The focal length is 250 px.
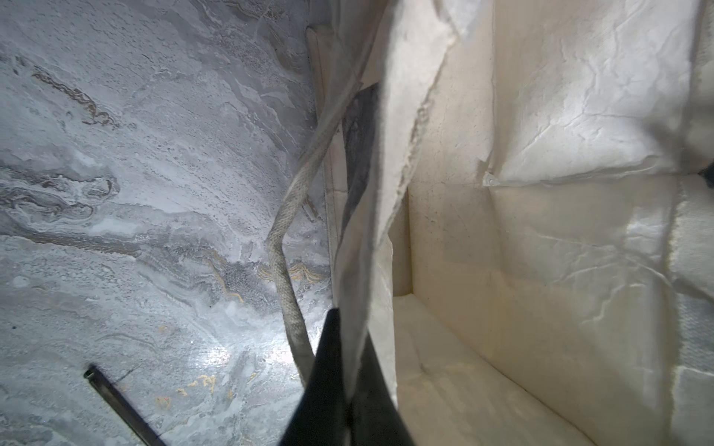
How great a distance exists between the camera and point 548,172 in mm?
198

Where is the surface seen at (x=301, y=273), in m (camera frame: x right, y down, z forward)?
(-0.057, 0.066, 0.283)

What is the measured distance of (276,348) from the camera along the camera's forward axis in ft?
0.926

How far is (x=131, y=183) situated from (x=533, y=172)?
1.177ft

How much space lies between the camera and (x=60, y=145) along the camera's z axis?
0.215 meters

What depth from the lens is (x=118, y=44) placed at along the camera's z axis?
0.217 metres

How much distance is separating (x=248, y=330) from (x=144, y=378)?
0.104 meters

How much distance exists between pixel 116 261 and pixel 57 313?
66mm

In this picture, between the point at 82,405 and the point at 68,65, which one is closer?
the point at 68,65

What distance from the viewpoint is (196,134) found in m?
0.243

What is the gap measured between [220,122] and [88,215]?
142mm

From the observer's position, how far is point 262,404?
0.281 m

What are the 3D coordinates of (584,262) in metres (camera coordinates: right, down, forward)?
(0.173, 0.036, 0.186)

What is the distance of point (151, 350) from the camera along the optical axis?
0.833ft

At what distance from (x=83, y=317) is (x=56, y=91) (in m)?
0.194

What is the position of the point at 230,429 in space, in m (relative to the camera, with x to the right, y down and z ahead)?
(-0.132, 0.223, 0.273)

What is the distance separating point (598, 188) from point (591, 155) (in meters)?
0.022

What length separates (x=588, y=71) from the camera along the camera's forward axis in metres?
0.159

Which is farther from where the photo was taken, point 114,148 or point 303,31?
point 303,31

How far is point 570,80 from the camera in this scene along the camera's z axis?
0.547 ft
